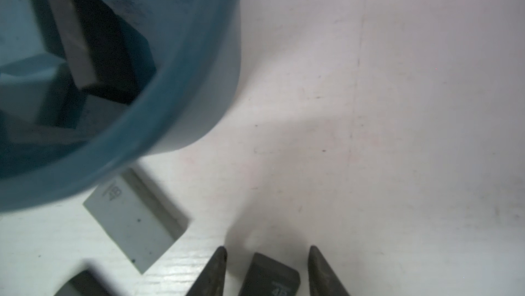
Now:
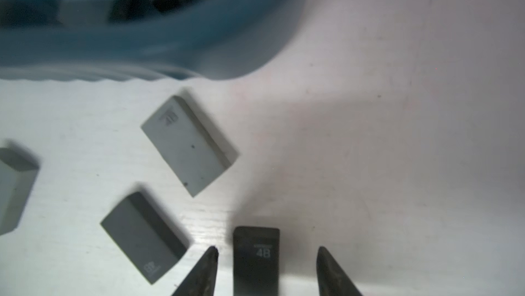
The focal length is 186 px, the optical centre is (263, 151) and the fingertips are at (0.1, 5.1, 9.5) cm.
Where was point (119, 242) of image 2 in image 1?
out of view
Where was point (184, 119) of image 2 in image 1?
[128, 192]
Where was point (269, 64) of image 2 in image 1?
[215, 128]
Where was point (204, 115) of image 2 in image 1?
[153, 182]
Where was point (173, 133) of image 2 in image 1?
[117, 208]
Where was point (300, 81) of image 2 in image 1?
[247, 142]
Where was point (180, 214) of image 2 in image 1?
[132, 289]
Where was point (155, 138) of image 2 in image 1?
[99, 215]
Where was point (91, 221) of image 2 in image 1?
out of view
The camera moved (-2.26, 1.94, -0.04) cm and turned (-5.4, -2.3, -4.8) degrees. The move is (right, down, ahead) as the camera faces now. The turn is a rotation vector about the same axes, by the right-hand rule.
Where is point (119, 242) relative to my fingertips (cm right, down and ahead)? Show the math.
In image 1: out of view, so can't triangulate
Depth by eye ≈ 10.3 cm
Right of the camera ≈ -8.1 cm
Down from the camera ≈ 4.7 cm
From the fingertips = (right, down, depth) − fingertips = (-8.1, 4.7, 10.3) − (0.1, 5.1, 9.5) = (-8.2, -0.4, 0.8) cm
Between the fingers? no
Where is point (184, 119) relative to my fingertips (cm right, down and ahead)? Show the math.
In image 1: (128, 192)
Lens distortion: small
Without the rotation = (128, 192) rotated by (5.4, 2.3, 4.8) degrees = (139, 162)
Disparity in x = 139 − 184 = -45 px
Pixels from centre = 139 − 263 = -124 px
Depth = (focal length × move right − pixels from centre × move ahead) / disparity = (186 × (-2.26) − (-124) × (-0.04)) / (-45) = (-420.36 − 4.96) / (-45) = -425.32 / (-45) = 9.5 cm
Right of the camera = (x − centre x) × depth / focal length = (184 − 263) × 9.5 / 186 = -4.0 cm
Down from the camera = (y − centre y) × depth / focal length = (119 − 151) × 9.5 / 186 = -1.6 cm
From the fingertips = (right, down, depth) − fingertips = (-4.0, -1.6, 9.5) − (0.1, 5.1, 9.5) = (-4.1, -6.7, 0.0) cm
Between the fingers? no
